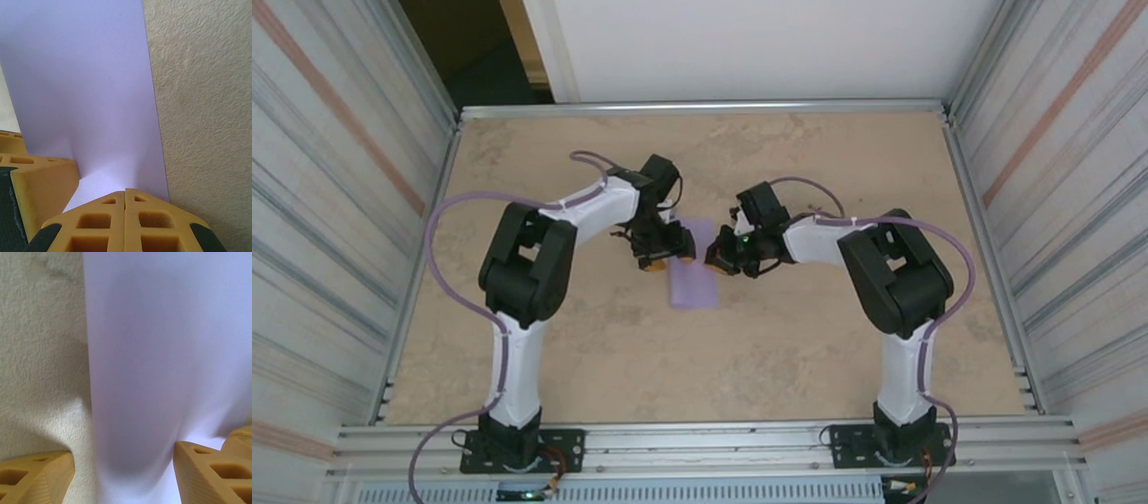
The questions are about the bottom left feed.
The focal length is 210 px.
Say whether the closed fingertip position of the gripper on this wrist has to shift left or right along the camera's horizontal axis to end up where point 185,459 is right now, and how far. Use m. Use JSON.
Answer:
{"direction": "right", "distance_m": 0.027}

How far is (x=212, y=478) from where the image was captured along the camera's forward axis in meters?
0.063

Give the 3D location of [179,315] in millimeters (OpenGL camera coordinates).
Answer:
(16, 19, -62)

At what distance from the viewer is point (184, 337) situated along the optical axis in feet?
0.218

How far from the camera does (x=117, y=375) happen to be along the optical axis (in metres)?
0.065

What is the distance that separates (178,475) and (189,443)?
1.5 centimetres

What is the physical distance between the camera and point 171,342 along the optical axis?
66mm

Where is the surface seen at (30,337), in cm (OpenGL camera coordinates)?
(-2.5, 1.0, -5.1)

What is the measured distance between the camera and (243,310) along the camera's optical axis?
0.069m

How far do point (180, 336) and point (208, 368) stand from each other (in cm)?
2.0

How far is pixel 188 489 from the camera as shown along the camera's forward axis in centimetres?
7.8

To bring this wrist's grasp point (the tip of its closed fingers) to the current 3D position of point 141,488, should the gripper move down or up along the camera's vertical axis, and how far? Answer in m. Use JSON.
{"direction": "down", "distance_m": 0.022}

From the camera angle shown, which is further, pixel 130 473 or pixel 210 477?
pixel 130 473

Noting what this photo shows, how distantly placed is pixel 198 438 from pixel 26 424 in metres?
0.077

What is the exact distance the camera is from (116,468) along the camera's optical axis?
0.089 meters

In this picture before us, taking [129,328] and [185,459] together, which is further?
[185,459]

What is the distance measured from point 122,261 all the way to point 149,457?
0.253ft

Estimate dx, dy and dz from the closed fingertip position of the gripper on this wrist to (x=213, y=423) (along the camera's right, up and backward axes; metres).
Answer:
(0.045, 0.013, -0.003)

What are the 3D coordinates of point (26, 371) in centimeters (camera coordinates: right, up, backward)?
(-2.8, 0.2, -5.5)

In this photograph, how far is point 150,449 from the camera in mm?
89

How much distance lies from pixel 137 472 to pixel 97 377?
5.5cm

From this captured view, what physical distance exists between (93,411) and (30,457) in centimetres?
3.1

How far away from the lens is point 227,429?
104 mm

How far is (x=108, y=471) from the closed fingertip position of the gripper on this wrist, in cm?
0.9
